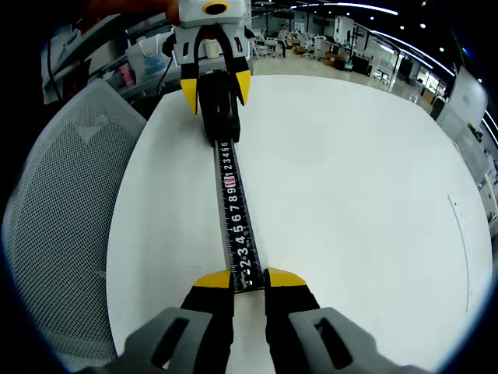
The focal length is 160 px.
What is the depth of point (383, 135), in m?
0.225
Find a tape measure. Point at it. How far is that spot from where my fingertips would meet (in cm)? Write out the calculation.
Where the fingertips would meet: at (256, 268), depth ≈ 12.5 cm
Tape measure: at (241, 249), depth ≈ 12.7 cm
Forward = object depth - fingertip depth = 12.7 - 12.5 = 0.2 cm
Right of the fingertips ≈ -1.2 cm
Down from the fingertips ≈ -1.6 cm
Straight-line distance = √(forward² + right² + down²) = √(0.2² + (-1.2)² + (-1.6)²) = 2.0 cm
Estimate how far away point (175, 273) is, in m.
0.125
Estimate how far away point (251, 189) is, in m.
0.170
